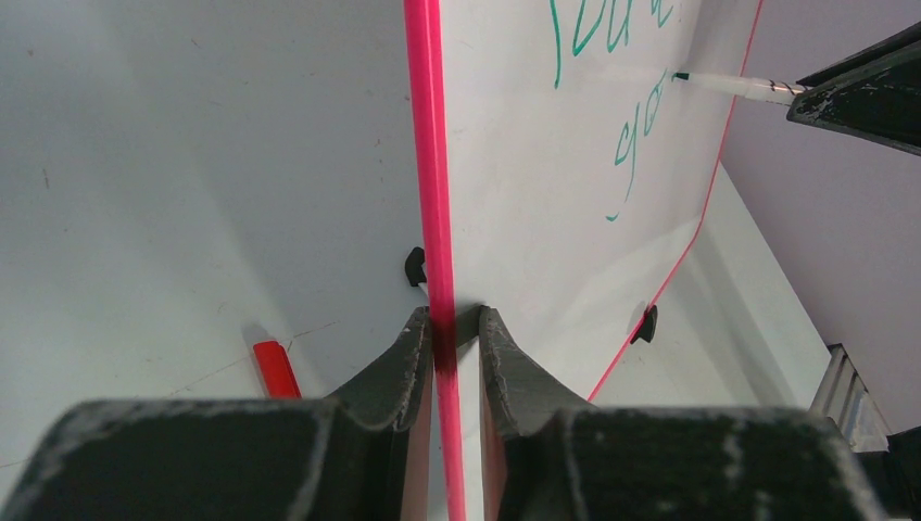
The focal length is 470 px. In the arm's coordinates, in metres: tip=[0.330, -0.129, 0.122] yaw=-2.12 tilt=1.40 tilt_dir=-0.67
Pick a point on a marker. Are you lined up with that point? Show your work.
Marker: at (756, 89)
Spot straight below the gripper: (325, 395)
Gap right in the image: about 0.137 m
Gap up in the image: about 0.132 m
Image right, in the arm's axes = (cos(yaw), sin(yaw)) = (cos(-2.12), sin(-2.12)) = (-0.522, -0.853)
Image up, in the arm's axes = (-sin(yaw), cos(yaw)) = (0.853, -0.522)
Move = gap right * image right + gap up * image up = 0.137 * (-0.522, -0.853) + 0.132 * (0.853, -0.522) = (0.041, -0.186) m
Target = tip + move = (0.330, -0.129) + (0.041, -0.186) = (0.371, -0.315) m
Length of the move = sqrt(0.041^2 + (-0.186)^2) = 0.190 m
Lined up (within 0.02 m)? 0.190 >= 0.02, so no
